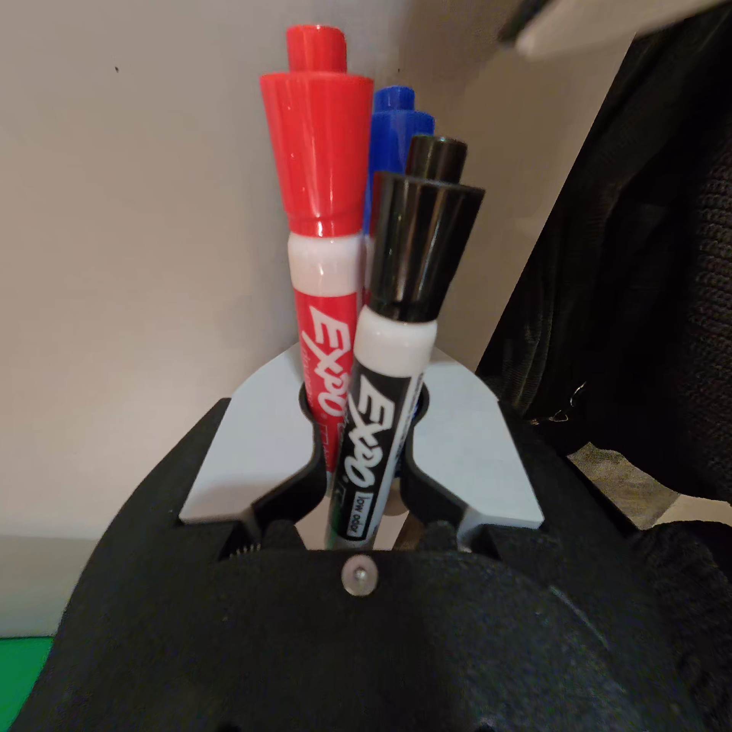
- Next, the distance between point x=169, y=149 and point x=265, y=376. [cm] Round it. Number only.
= 8
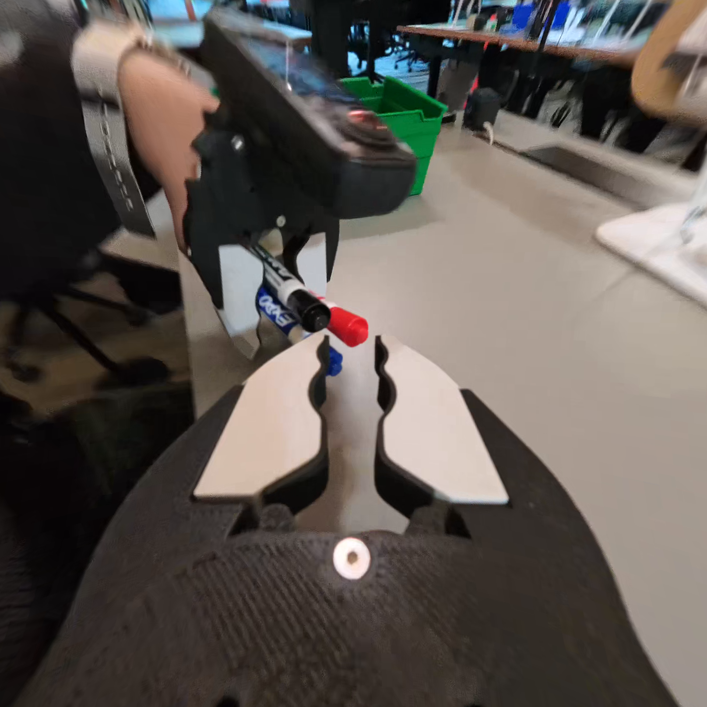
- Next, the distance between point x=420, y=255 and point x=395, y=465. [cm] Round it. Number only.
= 31
